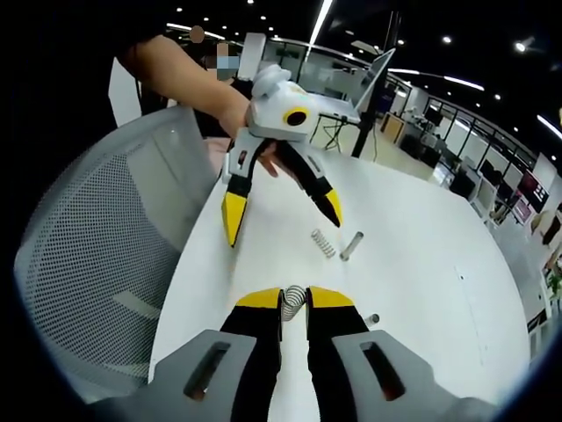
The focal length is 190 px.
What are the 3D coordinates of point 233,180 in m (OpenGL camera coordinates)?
(-0.053, 0.026, -0.174)

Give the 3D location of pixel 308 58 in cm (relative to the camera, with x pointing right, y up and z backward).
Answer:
(58.2, 430.2, -408.4)

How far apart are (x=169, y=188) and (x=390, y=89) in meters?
6.346

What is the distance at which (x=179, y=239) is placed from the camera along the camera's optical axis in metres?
0.253

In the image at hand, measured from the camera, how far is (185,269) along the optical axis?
0.209m

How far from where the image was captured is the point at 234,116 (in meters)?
0.218

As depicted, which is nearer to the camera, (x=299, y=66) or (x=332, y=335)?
(x=332, y=335)

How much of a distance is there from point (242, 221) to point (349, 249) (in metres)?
0.172

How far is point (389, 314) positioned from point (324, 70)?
5.795m

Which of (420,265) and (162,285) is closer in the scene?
(162,285)

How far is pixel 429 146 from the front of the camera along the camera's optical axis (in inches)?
143.30

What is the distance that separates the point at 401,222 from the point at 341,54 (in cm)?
589.2

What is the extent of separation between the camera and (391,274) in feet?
0.887

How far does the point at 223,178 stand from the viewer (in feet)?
0.575

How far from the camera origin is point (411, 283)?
260 mm

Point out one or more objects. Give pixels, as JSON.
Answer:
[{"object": "grey mesh chair", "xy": [88, 255]}]

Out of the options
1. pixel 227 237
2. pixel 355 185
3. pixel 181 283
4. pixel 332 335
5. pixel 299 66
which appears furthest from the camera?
pixel 299 66

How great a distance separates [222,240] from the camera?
0.854ft
